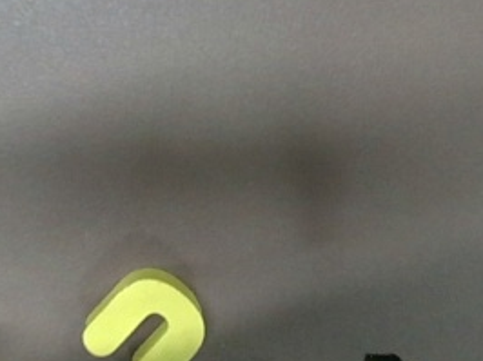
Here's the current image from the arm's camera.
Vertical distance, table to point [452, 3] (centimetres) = 0.0
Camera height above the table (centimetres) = 16.1
